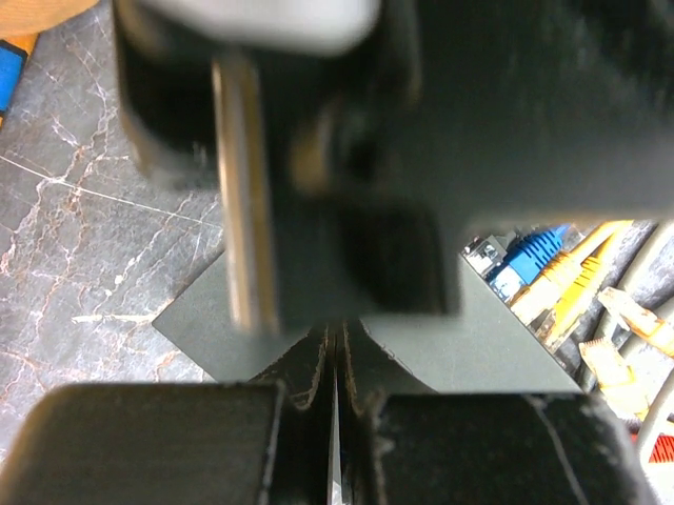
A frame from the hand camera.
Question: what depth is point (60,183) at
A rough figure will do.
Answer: roughly 16 cm

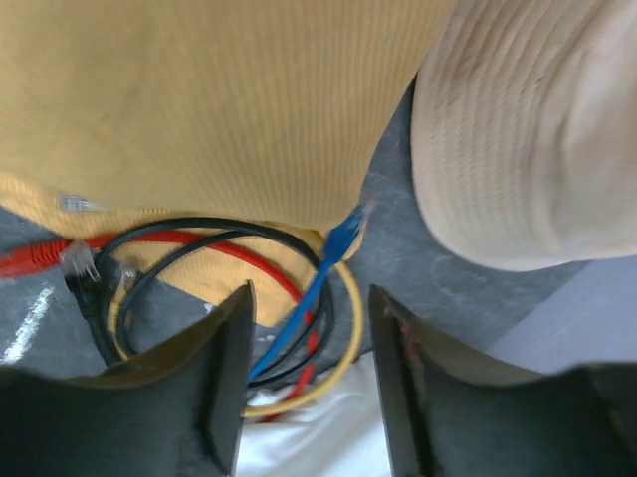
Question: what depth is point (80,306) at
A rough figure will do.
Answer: roughly 19 cm

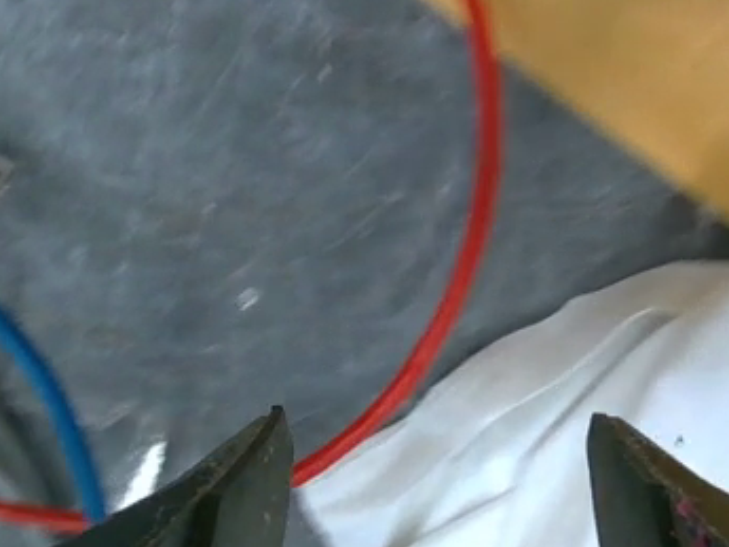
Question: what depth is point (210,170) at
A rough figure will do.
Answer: roughly 23 cm

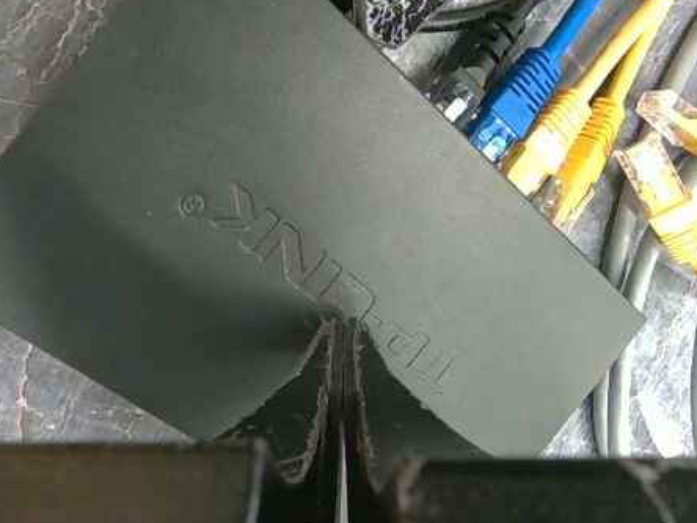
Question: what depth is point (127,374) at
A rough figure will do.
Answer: roughly 14 cm

